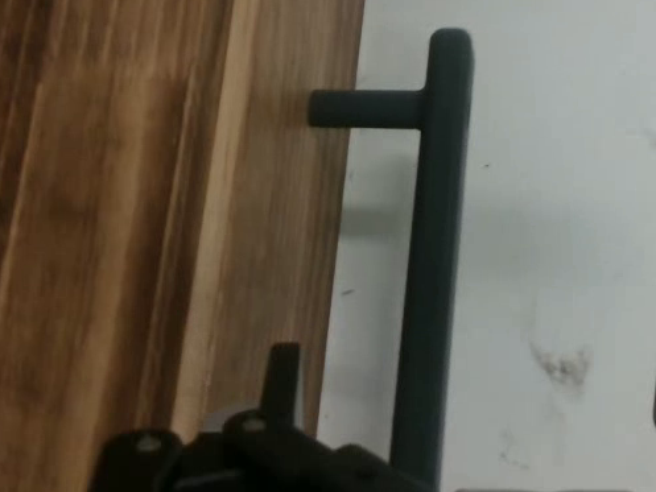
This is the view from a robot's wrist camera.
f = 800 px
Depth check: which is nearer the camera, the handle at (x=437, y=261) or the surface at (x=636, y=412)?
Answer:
The nearer one is the handle at (x=437, y=261).
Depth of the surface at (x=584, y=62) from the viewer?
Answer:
Estimated at 32.7 centimetres.
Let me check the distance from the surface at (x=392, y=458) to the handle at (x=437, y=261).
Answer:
About 6.2 centimetres.
